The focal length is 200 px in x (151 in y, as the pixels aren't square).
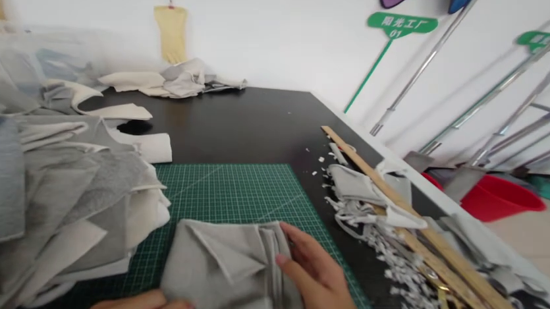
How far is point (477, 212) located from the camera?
1.921 m

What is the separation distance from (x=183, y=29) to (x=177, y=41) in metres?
0.073

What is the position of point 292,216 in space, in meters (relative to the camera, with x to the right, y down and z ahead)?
(0.025, 0.139, 0.398)

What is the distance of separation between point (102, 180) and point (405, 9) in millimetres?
1268

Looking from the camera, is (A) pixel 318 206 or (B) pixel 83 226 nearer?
(B) pixel 83 226

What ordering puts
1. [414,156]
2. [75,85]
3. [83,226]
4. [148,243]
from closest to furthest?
[83,226] → [148,243] → [75,85] → [414,156]

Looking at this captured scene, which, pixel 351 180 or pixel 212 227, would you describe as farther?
pixel 351 180

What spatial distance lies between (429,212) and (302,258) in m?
0.325

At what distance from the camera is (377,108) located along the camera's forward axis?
1.283 metres

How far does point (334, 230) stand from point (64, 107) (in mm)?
650

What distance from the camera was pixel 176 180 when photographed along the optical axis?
1.280 ft

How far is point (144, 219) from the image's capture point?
0.253m

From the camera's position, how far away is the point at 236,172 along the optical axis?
0.453m

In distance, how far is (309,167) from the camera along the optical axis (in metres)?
0.532

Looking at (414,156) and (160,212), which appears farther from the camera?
(414,156)

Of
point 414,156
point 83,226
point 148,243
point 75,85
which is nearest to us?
point 83,226

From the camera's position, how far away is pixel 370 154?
64.7 cm

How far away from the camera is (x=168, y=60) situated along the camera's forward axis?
84.1cm

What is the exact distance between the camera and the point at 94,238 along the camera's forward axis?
213mm

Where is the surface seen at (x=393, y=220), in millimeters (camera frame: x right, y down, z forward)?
(184, 136, 407)

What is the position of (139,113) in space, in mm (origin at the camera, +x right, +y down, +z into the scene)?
(-398, -159, 514)

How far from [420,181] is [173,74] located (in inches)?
38.87

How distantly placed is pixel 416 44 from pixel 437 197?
101.5cm
